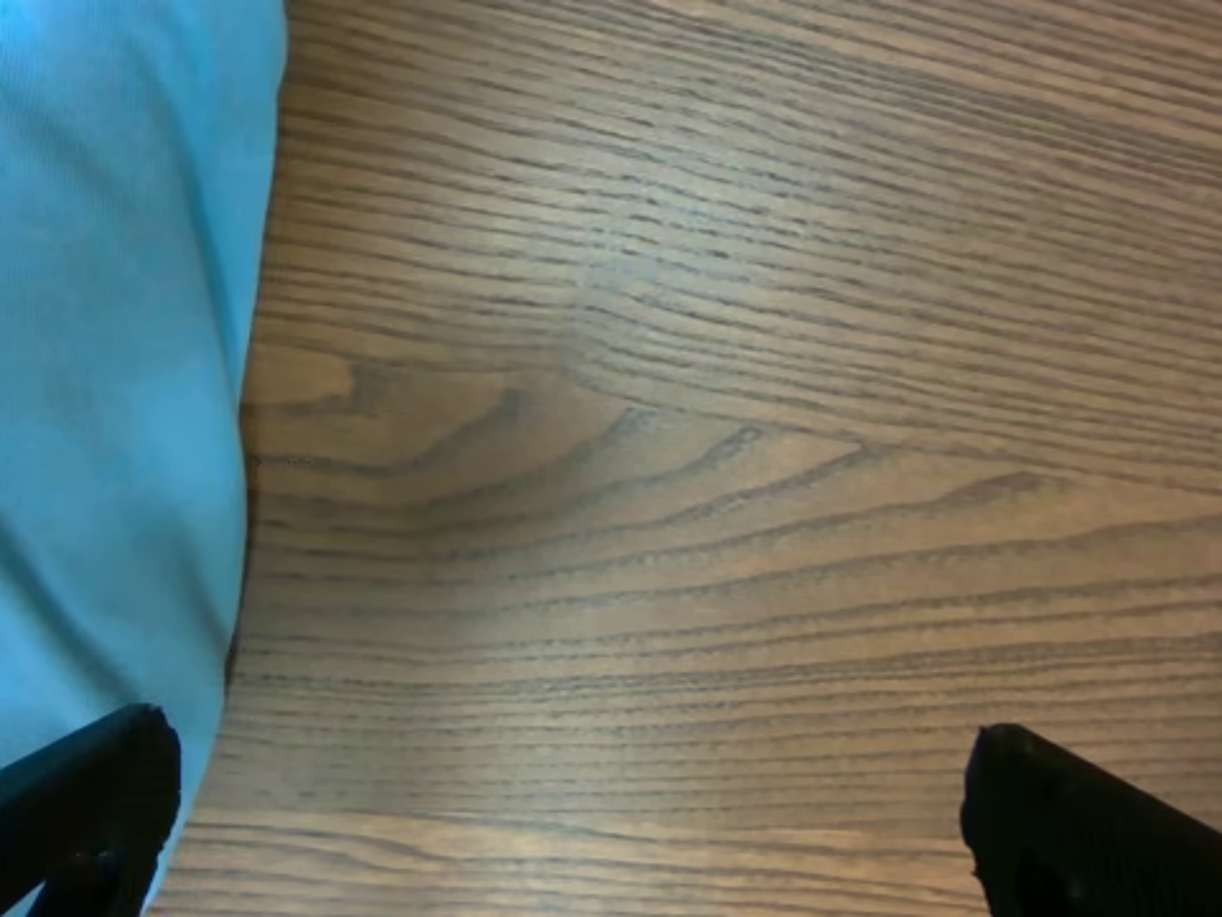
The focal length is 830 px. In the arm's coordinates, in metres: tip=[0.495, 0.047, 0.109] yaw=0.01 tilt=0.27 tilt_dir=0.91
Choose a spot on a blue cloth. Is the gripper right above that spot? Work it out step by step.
Blue cloth: pixel (19, 143)
Where the gripper would land: (497, 485)
Gap right in the image ~ -0.091 m
Gap up in the image ~ 0.076 m
Image right, in the arm's axes = (cos(yaw), sin(yaw)) = (cos(0.01), sin(0.01)) = (1.000, 0.010)
Image up, in the arm's axes = (-sin(yaw), cos(yaw)) = (-0.010, 1.000)
Move = gap right * image right + gap up * image up = -0.091 * (1.000, 0.010) + 0.076 * (-0.010, 1.000) = (-0.092, 0.075) m
Goal = tip + move = (0.495, 0.047) + (-0.092, 0.075) = (0.403, 0.122) m
Distance to move = sqrt((-0.092)**2 + 0.075**2) = 0.119 m
Lined up (within 0.02 m)? 0.119 >= 0.02, so no
